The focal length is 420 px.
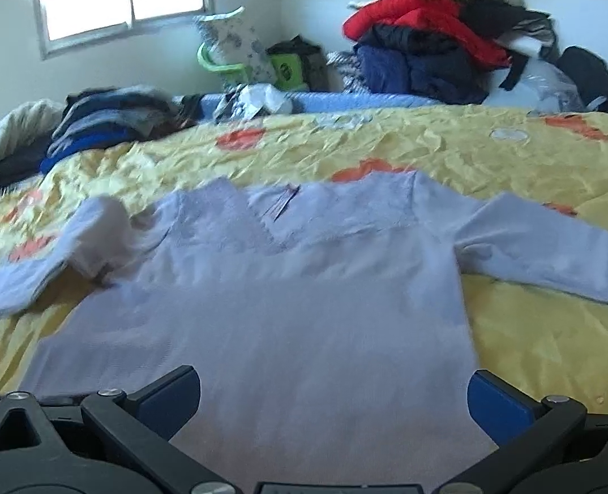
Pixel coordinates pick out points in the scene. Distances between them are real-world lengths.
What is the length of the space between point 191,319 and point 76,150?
2.273ft

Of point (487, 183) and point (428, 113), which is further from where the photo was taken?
point (428, 113)

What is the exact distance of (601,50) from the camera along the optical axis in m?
1.448

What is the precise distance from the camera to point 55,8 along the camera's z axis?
1.658m

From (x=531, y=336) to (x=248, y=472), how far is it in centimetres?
17.5

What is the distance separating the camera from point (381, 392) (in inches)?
7.92

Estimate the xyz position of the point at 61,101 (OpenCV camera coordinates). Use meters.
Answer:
(-1.256, -0.757, 1.825)

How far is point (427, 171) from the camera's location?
0.460 metres

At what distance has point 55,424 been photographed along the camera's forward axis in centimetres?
7.3

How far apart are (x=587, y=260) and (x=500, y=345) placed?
4.93 inches

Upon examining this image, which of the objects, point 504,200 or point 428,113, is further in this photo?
point 428,113

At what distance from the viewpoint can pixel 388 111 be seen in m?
0.770

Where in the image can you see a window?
(123, 6)

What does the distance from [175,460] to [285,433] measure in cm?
13.7

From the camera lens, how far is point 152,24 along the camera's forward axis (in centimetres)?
207.2

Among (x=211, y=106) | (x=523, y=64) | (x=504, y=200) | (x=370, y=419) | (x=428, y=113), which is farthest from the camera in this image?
(x=523, y=64)

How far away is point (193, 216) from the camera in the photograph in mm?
428

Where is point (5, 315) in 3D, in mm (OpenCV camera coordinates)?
(-279, 58, 318)
